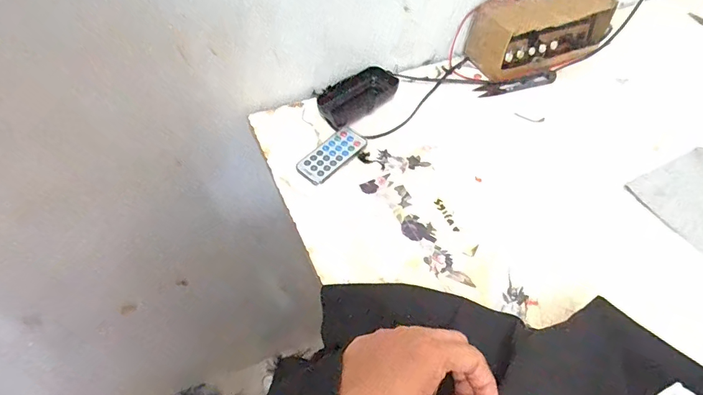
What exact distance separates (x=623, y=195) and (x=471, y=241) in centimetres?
17.6

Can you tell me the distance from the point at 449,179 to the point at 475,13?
24.6cm

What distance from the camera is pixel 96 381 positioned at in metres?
0.82

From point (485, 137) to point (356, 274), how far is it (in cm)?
24.1

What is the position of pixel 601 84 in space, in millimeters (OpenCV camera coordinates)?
(326, -147, 568)

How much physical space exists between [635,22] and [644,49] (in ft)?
0.22

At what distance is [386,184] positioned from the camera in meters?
0.48

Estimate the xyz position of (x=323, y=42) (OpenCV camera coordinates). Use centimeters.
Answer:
(-3.4, -18.7, 52.5)

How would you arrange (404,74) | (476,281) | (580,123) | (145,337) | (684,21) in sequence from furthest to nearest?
1. (145,337)
2. (684,21)
3. (404,74)
4. (580,123)
5. (476,281)

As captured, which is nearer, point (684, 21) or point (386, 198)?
point (386, 198)

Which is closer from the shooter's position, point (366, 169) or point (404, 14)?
point (366, 169)

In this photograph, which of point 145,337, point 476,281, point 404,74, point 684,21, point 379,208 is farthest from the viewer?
point 145,337

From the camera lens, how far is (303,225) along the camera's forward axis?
17.35 inches

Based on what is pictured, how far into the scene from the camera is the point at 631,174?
47.3cm

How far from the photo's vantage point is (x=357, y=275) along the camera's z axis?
40.8cm

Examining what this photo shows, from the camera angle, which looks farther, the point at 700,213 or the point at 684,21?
the point at 684,21

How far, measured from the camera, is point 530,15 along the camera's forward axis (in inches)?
21.22

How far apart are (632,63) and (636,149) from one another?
17.1cm

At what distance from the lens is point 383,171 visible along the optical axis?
1.596 ft

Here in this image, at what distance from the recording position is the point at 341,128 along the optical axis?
0.52 meters

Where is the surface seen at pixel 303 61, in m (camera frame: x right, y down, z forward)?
(-0.059, -0.166, 0.534)

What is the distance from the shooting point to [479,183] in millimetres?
478

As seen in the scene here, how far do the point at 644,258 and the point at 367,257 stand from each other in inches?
10.33
